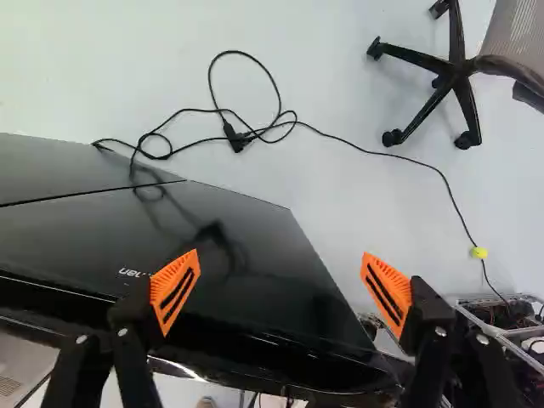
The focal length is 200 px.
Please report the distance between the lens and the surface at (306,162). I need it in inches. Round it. 37
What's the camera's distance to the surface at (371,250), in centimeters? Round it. 103
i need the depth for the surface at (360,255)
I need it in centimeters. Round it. 103
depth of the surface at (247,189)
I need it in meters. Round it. 0.93
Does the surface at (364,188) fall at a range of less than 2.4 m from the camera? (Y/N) Y
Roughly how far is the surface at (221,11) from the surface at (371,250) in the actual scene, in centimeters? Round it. 123
